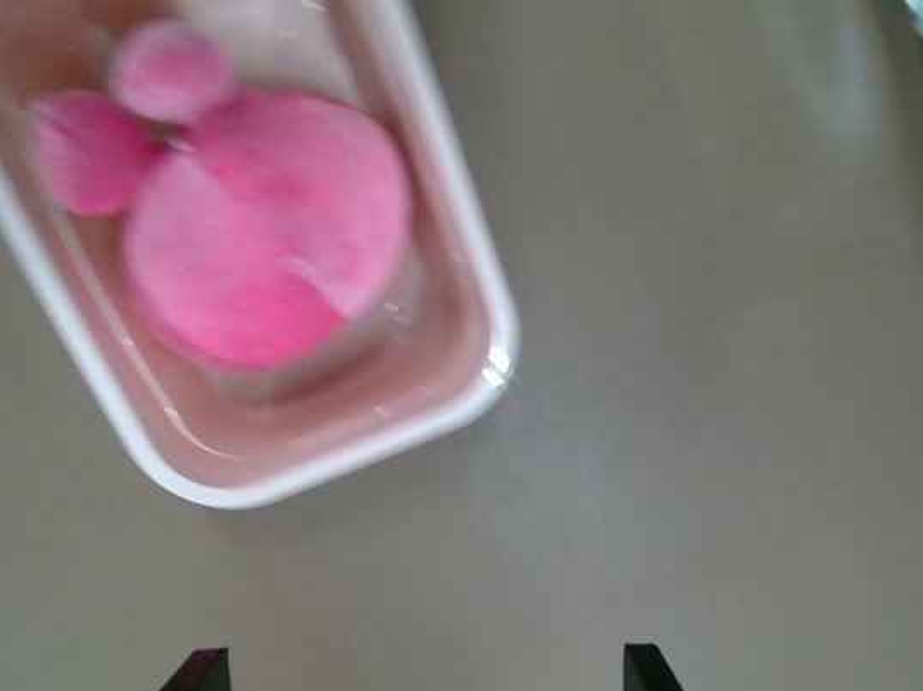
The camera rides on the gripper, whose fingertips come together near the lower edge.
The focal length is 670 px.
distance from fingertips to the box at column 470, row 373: 26.2 cm
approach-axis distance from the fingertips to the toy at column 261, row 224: 20.4 cm
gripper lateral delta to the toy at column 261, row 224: Left 9.8 cm
